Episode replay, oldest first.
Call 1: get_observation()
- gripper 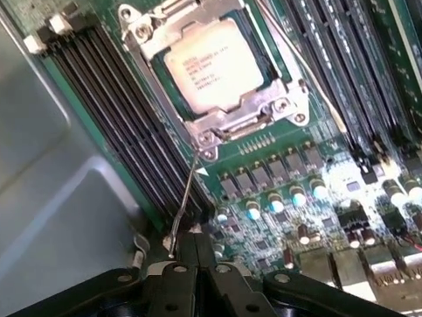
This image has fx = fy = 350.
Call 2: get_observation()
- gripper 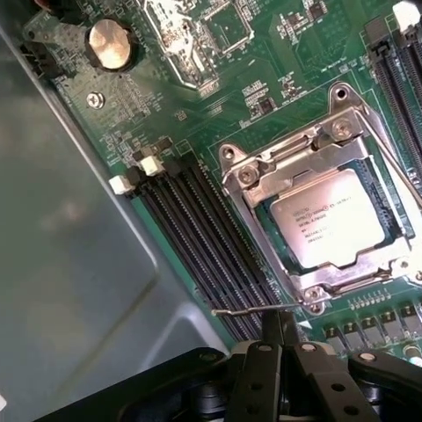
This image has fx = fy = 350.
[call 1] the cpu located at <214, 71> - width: 0.042 metres
